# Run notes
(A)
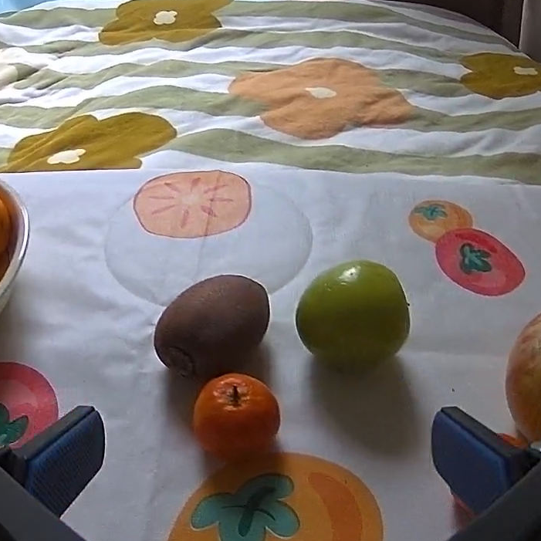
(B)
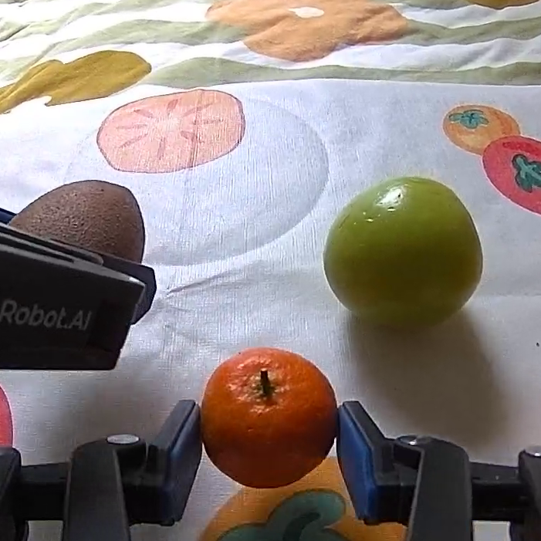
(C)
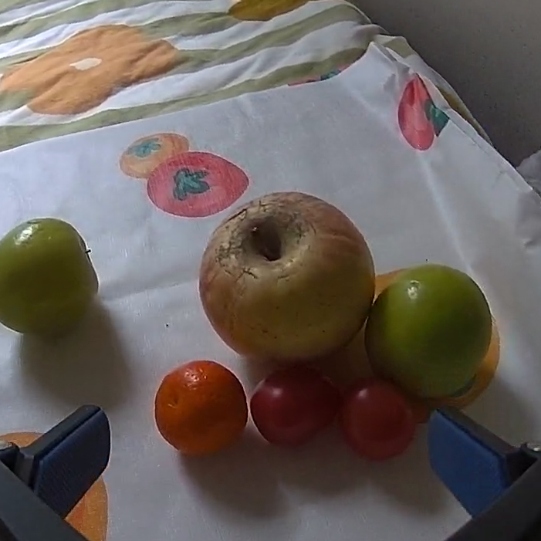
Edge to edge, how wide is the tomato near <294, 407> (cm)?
About 3.3 cm

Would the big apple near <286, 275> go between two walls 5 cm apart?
No

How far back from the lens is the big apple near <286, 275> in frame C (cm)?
About 21.3 cm

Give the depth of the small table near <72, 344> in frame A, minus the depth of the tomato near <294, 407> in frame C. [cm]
8.3 cm

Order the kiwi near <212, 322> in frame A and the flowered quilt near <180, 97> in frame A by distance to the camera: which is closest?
The kiwi

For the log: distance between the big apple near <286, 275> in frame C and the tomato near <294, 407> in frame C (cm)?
About 5.0 cm

